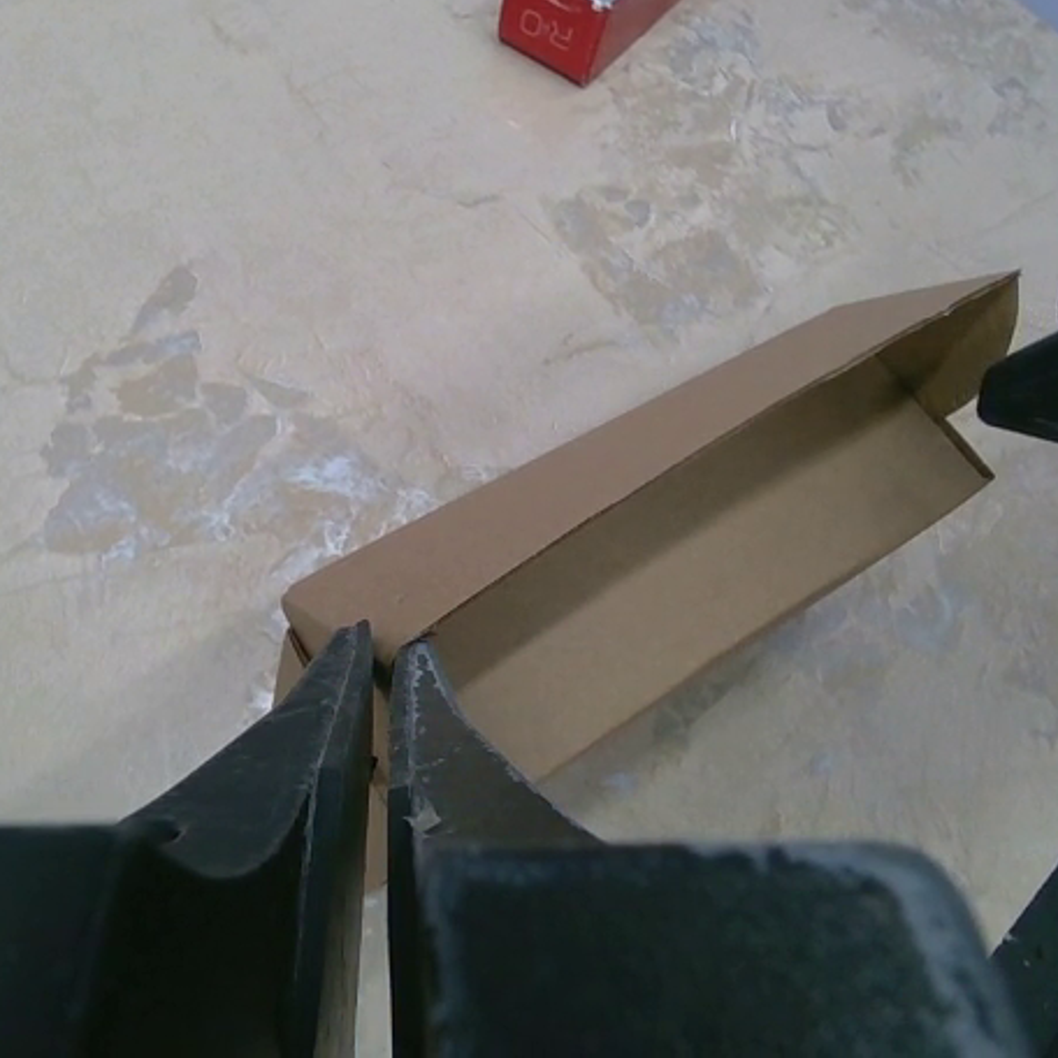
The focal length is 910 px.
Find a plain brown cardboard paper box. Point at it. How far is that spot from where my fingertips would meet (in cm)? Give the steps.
Where the fingertips would meet: at (384, 658), depth ≈ 14.8 cm
Plain brown cardboard paper box: at (588, 581), depth ≈ 19.2 cm
Forward = object depth − fingertip depth = 19.2 − 14.8 = 4.4 cm
Right of the fingertips ≈ 4.1 cm
Down from the fingertips ≈ -0.9 cm
Straight-line distance = √(forward² + right² + down²) = √(4.4² + 4.1² + (-0.9)²) = 6.1 cm
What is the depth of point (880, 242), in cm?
40.8
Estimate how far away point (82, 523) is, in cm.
27.4
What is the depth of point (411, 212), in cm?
35.9
